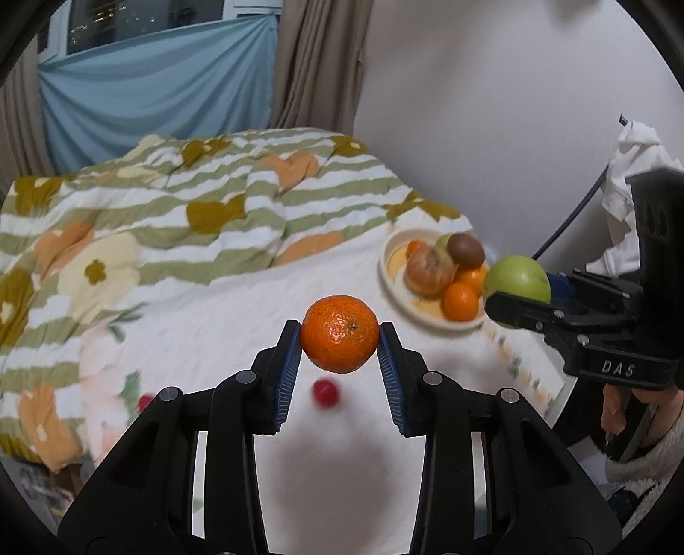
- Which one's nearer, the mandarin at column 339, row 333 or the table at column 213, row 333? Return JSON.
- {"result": "mandarin"}
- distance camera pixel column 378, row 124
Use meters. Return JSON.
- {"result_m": 1.195}
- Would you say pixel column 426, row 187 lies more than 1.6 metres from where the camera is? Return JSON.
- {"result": false}
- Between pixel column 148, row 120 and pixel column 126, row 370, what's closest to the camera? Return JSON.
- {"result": "pixel column 126, row 370"}
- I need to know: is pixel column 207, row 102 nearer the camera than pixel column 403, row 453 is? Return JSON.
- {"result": false}
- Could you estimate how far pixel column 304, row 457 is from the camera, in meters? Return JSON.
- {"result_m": 0.213}
